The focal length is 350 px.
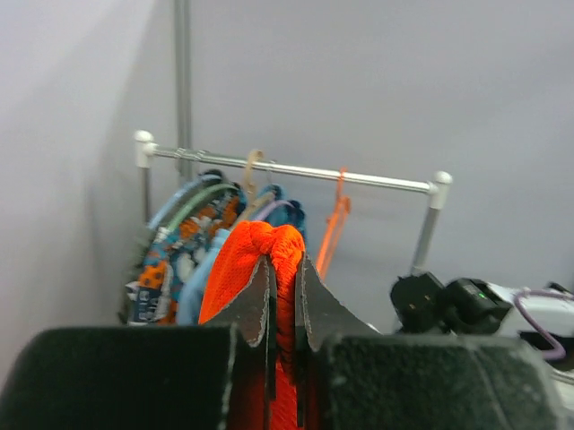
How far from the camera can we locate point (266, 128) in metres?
0.888

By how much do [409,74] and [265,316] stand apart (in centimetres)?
78.7

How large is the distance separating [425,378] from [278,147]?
2.925 ft

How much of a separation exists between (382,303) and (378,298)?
0.019 metres

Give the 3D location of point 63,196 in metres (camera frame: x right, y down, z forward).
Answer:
(-0.421, -0.036, 0.641)

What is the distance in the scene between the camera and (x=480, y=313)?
44.7cm

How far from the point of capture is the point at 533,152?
75.0 centimetres

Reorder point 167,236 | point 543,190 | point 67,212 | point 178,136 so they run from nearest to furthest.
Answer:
point 167,236 → point 67,212 → point 543,190 → point 178,136

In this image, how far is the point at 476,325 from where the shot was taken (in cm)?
45.3

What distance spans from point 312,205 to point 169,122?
426 mm

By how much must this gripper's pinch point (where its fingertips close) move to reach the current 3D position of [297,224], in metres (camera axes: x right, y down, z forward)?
(0.013, -0.001, 0.636)

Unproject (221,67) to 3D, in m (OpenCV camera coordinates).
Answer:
(-0.173, -0.364, 0.856)

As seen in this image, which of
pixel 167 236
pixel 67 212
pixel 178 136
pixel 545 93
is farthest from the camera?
pixel 178 136

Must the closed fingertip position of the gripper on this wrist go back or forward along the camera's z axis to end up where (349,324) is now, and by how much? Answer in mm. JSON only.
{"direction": "back", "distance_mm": 114}

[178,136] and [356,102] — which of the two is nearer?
[356,102]

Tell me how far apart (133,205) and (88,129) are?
0.752 ft

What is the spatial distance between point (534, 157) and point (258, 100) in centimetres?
63.5

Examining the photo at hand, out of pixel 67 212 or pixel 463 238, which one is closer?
pixel 67 212

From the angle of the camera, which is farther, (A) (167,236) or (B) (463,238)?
(B) (463,238)

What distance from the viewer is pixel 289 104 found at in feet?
2.781

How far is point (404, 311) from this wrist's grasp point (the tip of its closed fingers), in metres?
0.381

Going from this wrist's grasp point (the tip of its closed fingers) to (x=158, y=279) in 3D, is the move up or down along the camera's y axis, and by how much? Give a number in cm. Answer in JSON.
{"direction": "down", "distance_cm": 8.0}

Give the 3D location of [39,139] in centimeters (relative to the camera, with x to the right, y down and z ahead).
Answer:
(-41.1, -12.5, 56.6)

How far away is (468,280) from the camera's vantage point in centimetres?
49.0

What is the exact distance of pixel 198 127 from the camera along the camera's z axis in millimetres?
935

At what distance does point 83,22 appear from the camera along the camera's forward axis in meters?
0.593

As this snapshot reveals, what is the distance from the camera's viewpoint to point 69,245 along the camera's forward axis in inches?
26.79
